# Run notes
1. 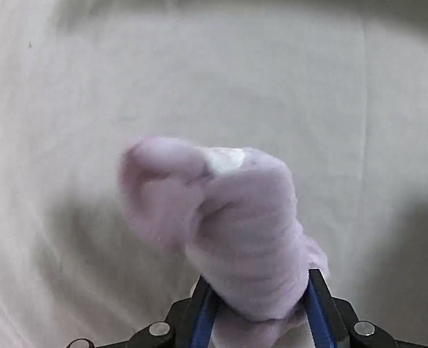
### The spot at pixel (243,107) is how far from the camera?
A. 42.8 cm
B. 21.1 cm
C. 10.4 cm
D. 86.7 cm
C. 10.4 cm

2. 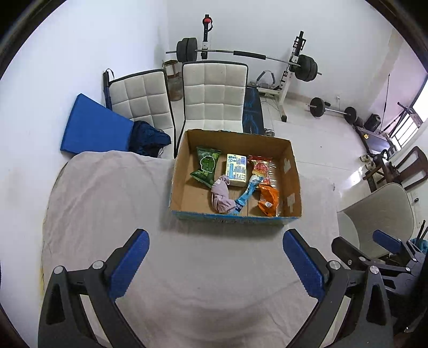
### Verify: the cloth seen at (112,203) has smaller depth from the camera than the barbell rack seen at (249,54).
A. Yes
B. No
A. Yes

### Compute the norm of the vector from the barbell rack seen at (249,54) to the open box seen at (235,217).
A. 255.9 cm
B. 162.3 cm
B. 162.3 cm

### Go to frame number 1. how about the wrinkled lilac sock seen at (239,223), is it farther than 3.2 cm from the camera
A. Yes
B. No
A. Yes

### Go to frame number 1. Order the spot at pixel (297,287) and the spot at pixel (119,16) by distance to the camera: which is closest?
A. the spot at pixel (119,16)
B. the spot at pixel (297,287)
B. the spot at pixel (297,287)

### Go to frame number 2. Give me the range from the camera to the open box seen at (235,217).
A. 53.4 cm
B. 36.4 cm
B. 36.4 cm

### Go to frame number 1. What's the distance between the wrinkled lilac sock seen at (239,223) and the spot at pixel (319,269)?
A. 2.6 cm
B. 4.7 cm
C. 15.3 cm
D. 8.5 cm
B. 4.7 cm

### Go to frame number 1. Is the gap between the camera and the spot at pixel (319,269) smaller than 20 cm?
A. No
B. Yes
B. Yes

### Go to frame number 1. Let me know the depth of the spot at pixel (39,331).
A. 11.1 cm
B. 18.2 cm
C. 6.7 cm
A. 11.1 cm

